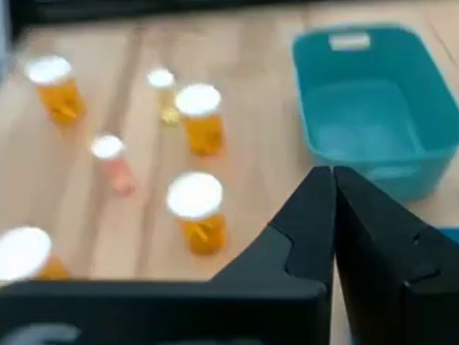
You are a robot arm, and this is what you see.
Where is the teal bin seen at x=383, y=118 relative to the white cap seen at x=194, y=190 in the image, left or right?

Right

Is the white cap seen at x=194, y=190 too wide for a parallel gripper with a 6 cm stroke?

No

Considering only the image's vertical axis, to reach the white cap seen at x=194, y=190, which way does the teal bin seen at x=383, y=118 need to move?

Down

